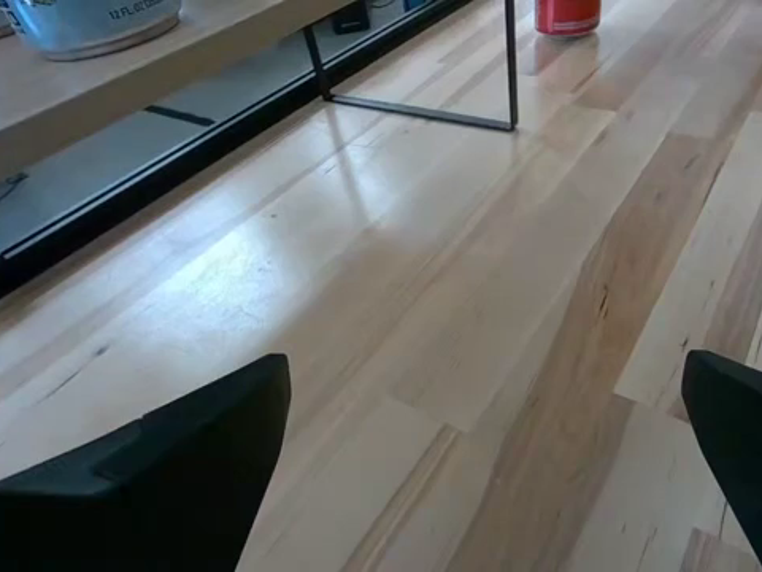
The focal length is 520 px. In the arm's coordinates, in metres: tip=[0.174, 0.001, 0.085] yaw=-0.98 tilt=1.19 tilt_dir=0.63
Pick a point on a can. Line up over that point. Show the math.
Can: pixel (75, 29)
Going straight down, the gripper lands at: (503, 564)
Offset right in the picture ≈ -0.126 m
Offset up in the picture ≈ 0.117 m
Picture right, in the arm's axes = (cos(yaw), sin(yaw)) = (cos(-0.98), sin(-0.98)) = (0.557, -0.830)
Picture up, in the arm's axes = (-sin(yaw), cos(yaw)) = (0.830, 0.557)
Move = offset right × picture right + offset up × picture up = -0.126 × (0.557, -0.830) + 0.117 × (0.830, 0.557) = (0.027, 0.170) m
New position = tip + move = (0.174, 0.001) + (0.027, 0.170) = (0.201, 0.171) m
Length of the move = √(0.027² + 0.170²) = 0.172 m
Lined up already (within 0.02 m)? 0.172 ≥ 0.02, so no
